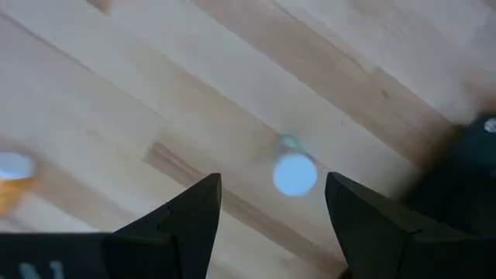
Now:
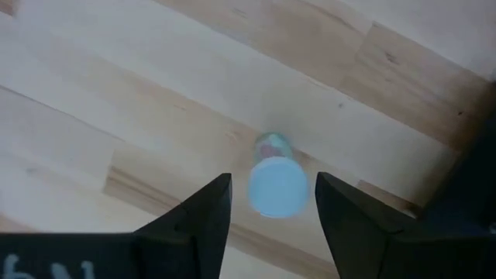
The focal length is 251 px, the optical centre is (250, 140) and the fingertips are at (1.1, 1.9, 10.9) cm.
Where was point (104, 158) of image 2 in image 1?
[148, 133]
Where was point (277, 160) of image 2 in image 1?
[295, 155]
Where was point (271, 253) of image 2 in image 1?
[272, 231]
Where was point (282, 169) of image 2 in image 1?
[299, 163]
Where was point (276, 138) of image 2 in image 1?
[290, 140]
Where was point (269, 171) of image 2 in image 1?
[289, 164]
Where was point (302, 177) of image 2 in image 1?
[313, 172]
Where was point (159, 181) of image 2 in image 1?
[191, 159]
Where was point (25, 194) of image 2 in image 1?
[82, 153]
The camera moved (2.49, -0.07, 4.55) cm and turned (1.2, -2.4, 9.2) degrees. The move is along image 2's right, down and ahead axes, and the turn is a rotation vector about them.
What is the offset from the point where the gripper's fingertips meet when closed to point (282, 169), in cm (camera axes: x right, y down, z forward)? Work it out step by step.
In image 1: (299, 163)
Lens distortion: small
Corrected for the turn = (299, 163) rotated by (-1.2, 2.4, -9.2) degrees = (314, 159)
Disparity in x = 314 - 282 = 32 px
Pixels from centre = 314 - 250 = 64 px
Depth = (focal length × move right - pixels from centre × move ahead) / disparity = (251 × 2.49 - 64 × 4.55) / 32 = (624.99 - 291.2) / 32 = 333.79 / 32 = 10.4 cm
Right of the camera = (x - centre x) × depth / focal length = (282 - 250) × 10.4 / 251 = 1.3 cm
Down from the camera = (y - centre y) × depth / focal length = (169 - 140) × 10.4 / 251 = 1.2 cm
From the fingertips = (right, down, depth) - fingertips = (1.3, 1.2, 10.4) - (1.1, 1.9, 10.9) = (0.2, -0.7, -0.5) cm
Between the fingers? yes
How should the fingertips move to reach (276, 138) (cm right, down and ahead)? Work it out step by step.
In image 1: (290, 140)
Lens distortion: small
Corrected for the turn = (290, 140) rotated by (-1.2, 2.4, -9.2) degrees = (301, 138)
Disparity in x = 301 - 276 = 25 px
Pixels from centre = 301 - 250 = 51 px
Depth = (focal length × move right - pixels from centre × move ahead) / disparity = (251 × 2.49 - 51 × 4.55) / 25 = (624.99 - 232.05) / 25 = 392.94 / 25 = 15.7 cm
Right of the camera = (x - centre x) × depth / focal length = (276 - 250) × 15.7 / 251 = 1.6 cm
Down from the camera = (y - centre y) × depth / focal length = (138 - 140) × 15.7 / 251 = -0.1 cm
From the fingertips = (right, down, depth) - fingertips = (1.6, -0.1, 15.7) - (1.1, 1.9, 10.9) = (0.5, -2.0, 4.8) cm
Between the fingers? no
